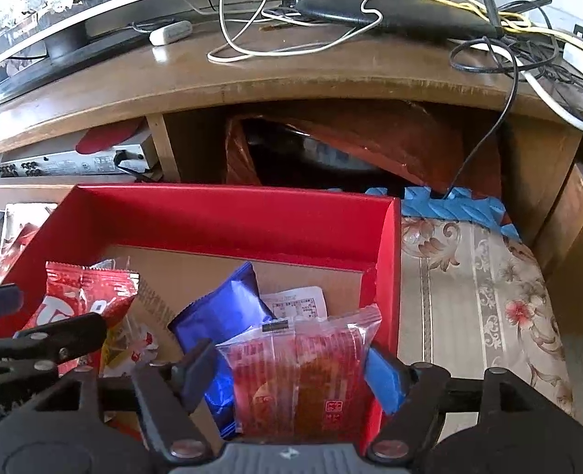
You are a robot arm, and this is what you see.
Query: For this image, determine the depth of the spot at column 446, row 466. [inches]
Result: The spot at column 446, row 466 has a depth from the camera of 1.8 in.
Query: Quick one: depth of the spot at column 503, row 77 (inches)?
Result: Along the camera's viewing axis, the spot at column 503, row 77 is 8.7 in out.
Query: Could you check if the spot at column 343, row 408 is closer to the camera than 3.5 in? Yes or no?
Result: No
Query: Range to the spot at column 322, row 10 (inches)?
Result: The estimated depth of the spot at column 322, row 10 from the camera is 12.8 in.
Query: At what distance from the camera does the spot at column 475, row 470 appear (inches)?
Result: The spot at column 475, row 470 sits 1.7 in from the camera.
